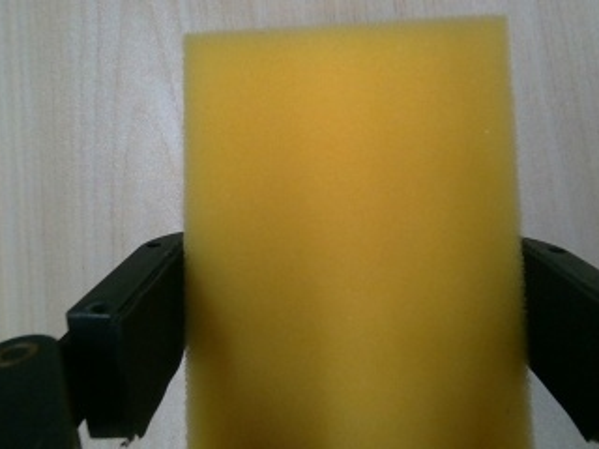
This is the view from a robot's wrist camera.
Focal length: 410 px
The range from the camera to the sponge at pixel 350,216 is 7.1 cm.
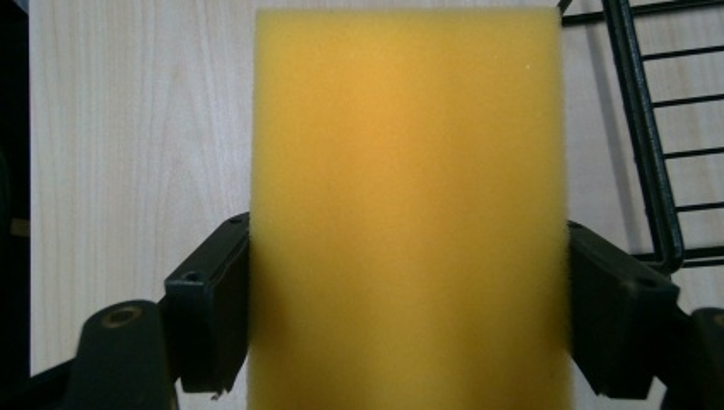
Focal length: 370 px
The range from the camera to the sponge at pixel 410,205 is 6.7 cm.
